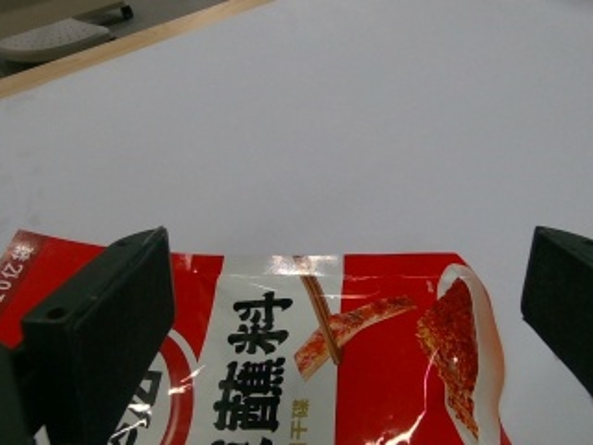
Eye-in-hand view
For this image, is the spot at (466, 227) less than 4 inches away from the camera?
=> no
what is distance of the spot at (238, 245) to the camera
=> Estimated at 8.2 inches.
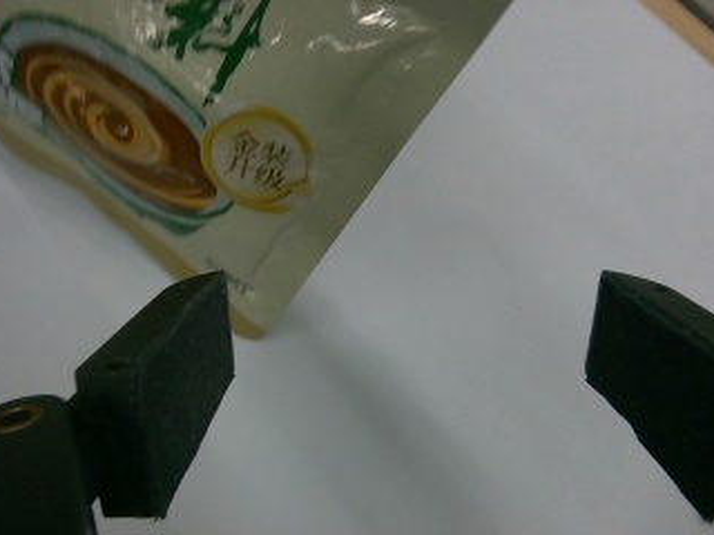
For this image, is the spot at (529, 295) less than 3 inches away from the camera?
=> no
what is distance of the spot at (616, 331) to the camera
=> Estimated at 3.4 inches.
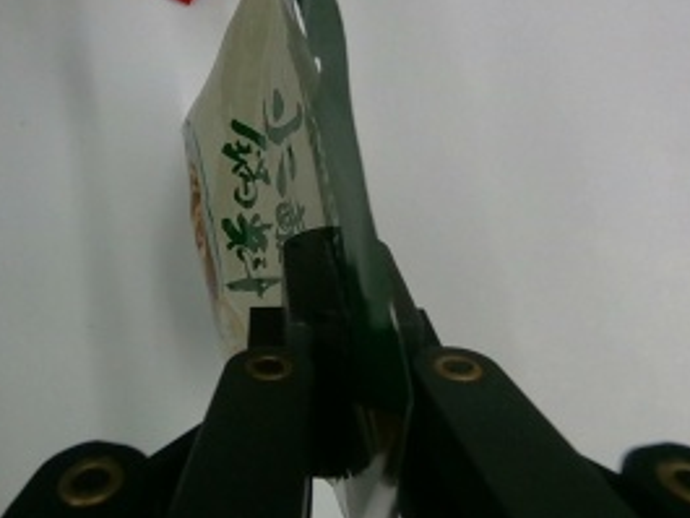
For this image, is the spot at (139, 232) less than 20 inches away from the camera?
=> yes
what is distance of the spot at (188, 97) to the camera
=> Estimated at 10.4 inches.
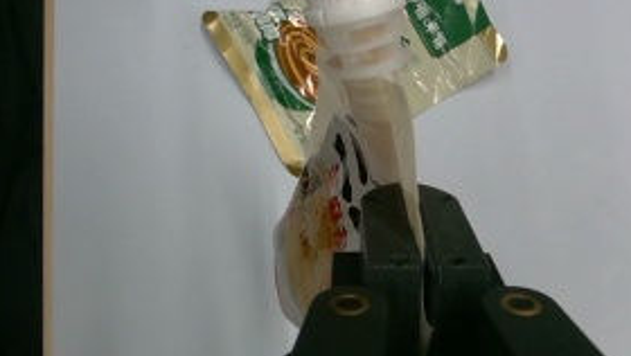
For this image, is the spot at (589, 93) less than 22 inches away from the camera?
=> yes
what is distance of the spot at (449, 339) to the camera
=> Estimated at 3.0 inches.
